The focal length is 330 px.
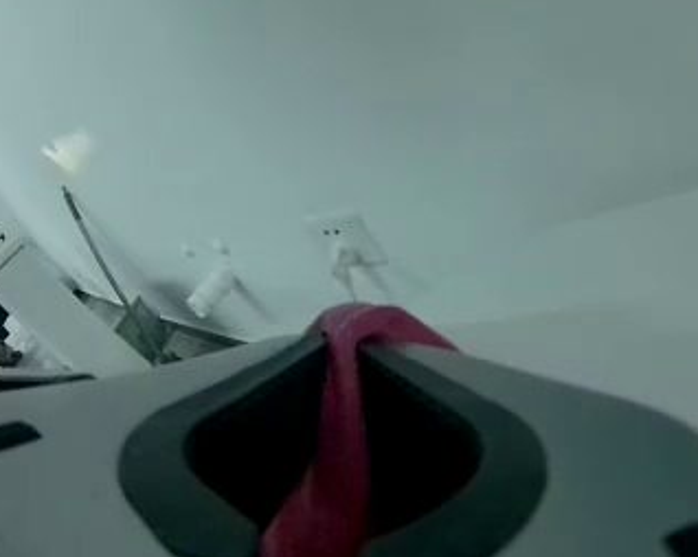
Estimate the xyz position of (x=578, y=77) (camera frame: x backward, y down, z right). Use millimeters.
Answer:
(-169, -124, 159)

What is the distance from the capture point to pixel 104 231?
895 mm

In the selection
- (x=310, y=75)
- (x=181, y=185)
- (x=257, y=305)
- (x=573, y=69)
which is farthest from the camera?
(x=257, y=305)

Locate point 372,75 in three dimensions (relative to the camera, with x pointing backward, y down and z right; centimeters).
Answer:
(-22.5, -15.7, 2.0)

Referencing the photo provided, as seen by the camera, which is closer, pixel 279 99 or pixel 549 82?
pixel 549 82

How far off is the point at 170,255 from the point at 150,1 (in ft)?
1.975

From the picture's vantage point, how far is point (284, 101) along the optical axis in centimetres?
27.7

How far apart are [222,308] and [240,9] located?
0.757 m

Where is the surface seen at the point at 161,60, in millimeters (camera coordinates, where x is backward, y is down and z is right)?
(-288, -238, -220)

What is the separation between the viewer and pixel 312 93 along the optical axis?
25.8cm

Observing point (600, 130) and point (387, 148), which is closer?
point (600, 130)

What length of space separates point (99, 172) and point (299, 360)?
76.0 centimetres

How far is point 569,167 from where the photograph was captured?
8.79 inches

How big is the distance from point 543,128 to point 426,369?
213 millimetres

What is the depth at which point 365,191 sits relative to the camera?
329 mm

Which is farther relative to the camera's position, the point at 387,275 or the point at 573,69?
the point at 387,275

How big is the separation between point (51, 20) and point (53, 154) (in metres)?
0.505

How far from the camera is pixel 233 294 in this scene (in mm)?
739

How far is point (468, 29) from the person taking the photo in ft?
0.563

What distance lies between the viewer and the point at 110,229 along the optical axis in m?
0.840

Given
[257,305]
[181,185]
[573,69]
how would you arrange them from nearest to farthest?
[573,69]
[181,185]
[257,305]

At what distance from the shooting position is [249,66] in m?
0.258

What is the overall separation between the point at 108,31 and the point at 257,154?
26.4 cm
